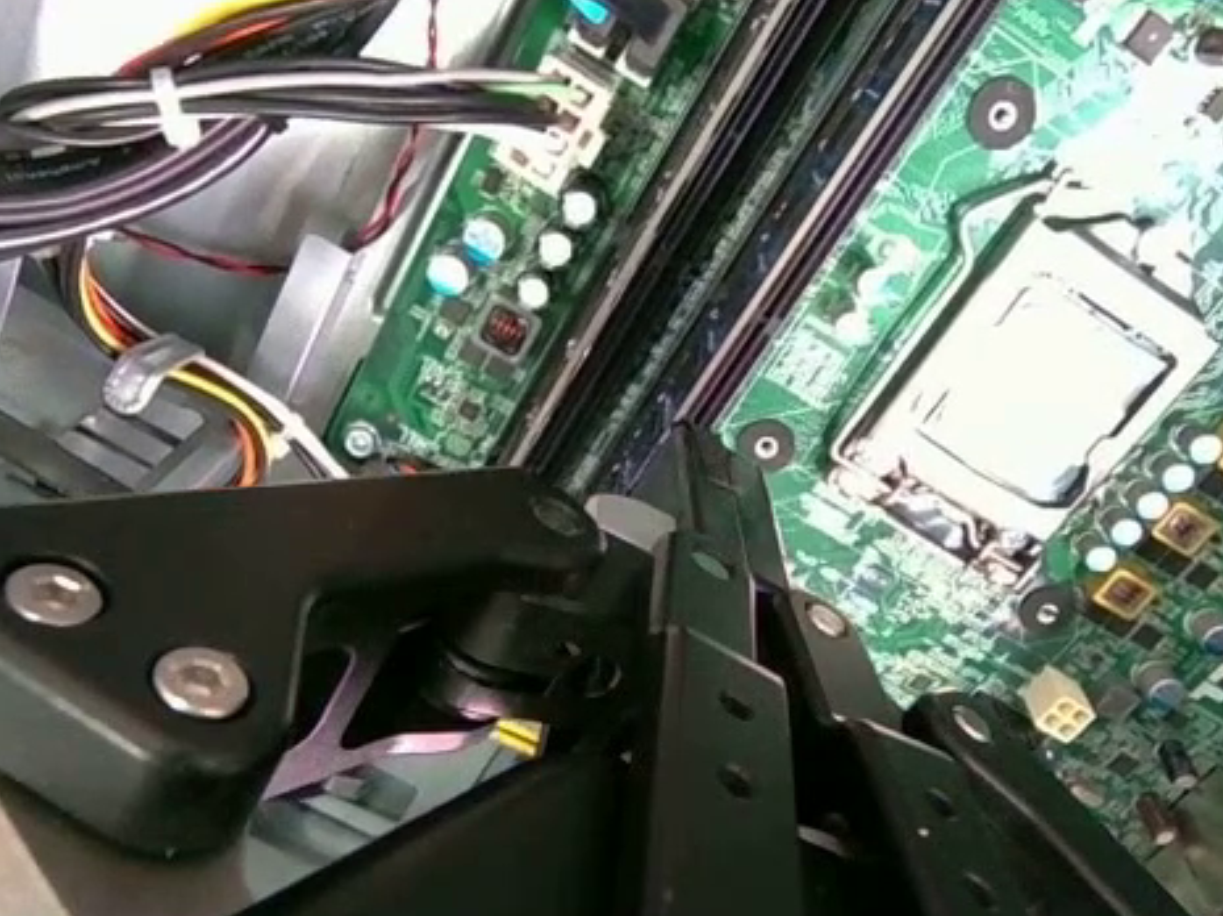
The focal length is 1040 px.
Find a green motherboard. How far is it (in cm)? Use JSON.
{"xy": [1103, 419], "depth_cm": 20.6}
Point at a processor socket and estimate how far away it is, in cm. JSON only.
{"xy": [1055, 354], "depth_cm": 20.0}
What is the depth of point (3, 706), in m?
0.07
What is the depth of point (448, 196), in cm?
19.6
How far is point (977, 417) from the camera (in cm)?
20.7
